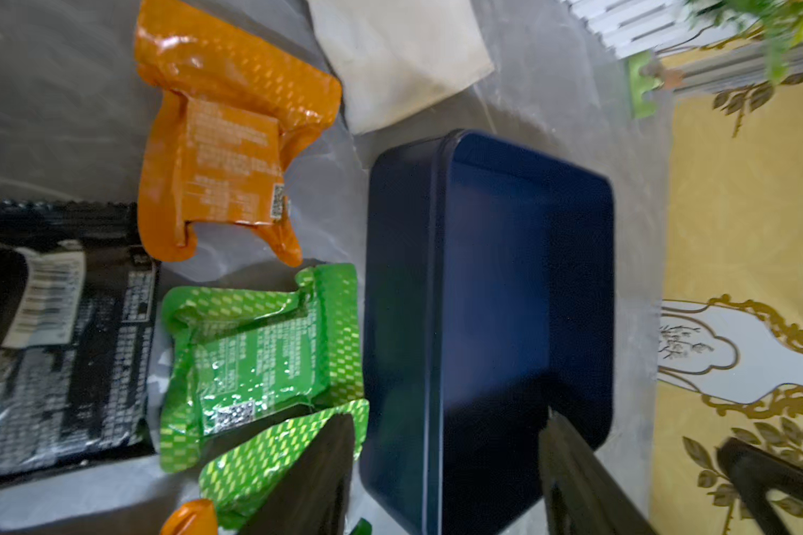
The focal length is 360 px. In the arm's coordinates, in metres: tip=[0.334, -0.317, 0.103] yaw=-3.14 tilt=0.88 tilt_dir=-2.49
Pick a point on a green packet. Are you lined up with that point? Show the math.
Green packet: pixel (265, 347)
Where the gripper would land if it went straight down: (306, 359)
Offset right in the image ≈ -0.017 m
Offset up in the image ≈ 0.008 m
Image right, in the arm's axes = (cos(yaw), sin(yaw)) = (cos(-3.14), sin(-3.14)) = (-1.000, -0.002)
Image up, in the arm's axes = (-sin(yaw), cos(yaw)) = (0.002, -1.000)
Move = offset right · image right + offset up · image up = -0.017 · (-1.000, -0.002) + 0.008 · (0.002, -1.000) = (0.017, -0.008) m
Target = tip + move = (0.334, -0.317) + (0.017, -0.008) = (0.351, -0.325) m
Distance to move = √(0.017² + (-0.008)²) = 0.019 m
Lined up (within 0.02 m)? 0.019 < 0.02, so yes
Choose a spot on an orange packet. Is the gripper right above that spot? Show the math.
Orange packet: pixel (251, 105)
Where the gripper would land if it went straight down: (306, 359)
Offset right in the image ≈ -0.022 m
Offset up in the image ≈ 0.101 m
Image right, in the arm's axes = (cos(yaw), sin(yaw)) = (cos(-3.14), sin(-3.14)) = (-1.000, -0.002)
Image up, in the arm's axes = (-sin(yaw), cos(yaw)) = (0.002, -1.000)
Move = offset right · image right + offset up · image up = -0.022 · (-1.000, -0.002) + 0.101 · (0.002, -1.000) = (0.022, -0.101) m
Target = tip + move = (0.334, -0.317) + (0.022, -0.101) = (0.356, -0.418) m
Distance to move = √(0.022² + (-0.101)²) = 0.103 m
Lined up (within 0.02 m)? 0.103 ≥ 0.02, so no
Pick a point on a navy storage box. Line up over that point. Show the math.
Navy storage box: pixel (489, 307)
Where the gripper would land if it went straight down: (306, 359)
Offset right in the image ≈ 0.139 m
Offset up in the image ≈ 0.003 m
Image right, in the arm's axes = (cos(yaw), sin(yaw)) = (cos(-3.14), sin(-3.14)) = (-1.000, -0.002)
Image up, in the arm's axes = (-sin(yaw), cos(yaw)) = (0.002, -1.000)
Move = offset right · image right + offset up · image up = 0.139 · (-1.000, -0.002) + 0.003 · (0.002, -1.000) = (-0.139, -0.003) m
Target = tip + move = (0.334, -0.317) + (-0.139, -0.003) = (0.195, -0.320) m
Distance to move = √((-0.139)² + (-0.003)²) = 0.139 m
Lined up before the move (within 0.02 m)? 0.139 ≥ 0.02, so no
